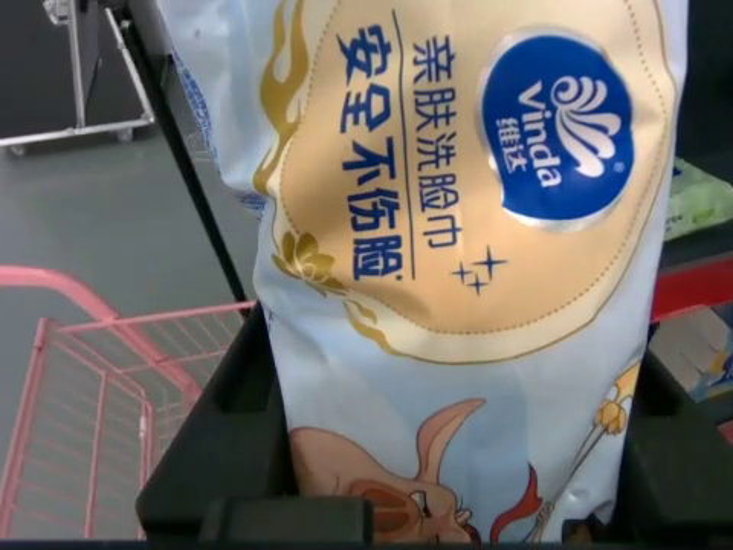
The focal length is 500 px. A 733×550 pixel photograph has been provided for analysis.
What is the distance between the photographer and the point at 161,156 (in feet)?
7.334

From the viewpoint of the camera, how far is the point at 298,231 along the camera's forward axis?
0.249ft

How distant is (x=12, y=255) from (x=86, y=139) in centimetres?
73.1

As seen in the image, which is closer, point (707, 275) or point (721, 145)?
point (707, 275)

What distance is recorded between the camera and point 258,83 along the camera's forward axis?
7.4 centimetres

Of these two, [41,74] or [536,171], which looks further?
[41,74]

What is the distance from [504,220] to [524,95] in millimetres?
17

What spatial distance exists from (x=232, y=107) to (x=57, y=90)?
249.1 cm

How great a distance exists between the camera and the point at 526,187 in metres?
0.072

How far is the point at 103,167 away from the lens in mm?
2193

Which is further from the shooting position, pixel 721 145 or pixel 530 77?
pixel 721 145

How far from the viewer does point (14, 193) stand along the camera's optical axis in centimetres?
208.8

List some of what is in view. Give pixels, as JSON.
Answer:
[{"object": "tall pale blue tissue pack", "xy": [452, 229]}]

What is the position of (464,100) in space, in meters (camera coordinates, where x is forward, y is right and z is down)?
(0.069, 0.014, -0.024)

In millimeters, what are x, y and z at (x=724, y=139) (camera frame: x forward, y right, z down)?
(562, 412, -156)

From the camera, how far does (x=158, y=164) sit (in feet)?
7.235

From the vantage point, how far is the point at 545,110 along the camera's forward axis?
0.229 ft

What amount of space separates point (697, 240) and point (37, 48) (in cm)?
237.0
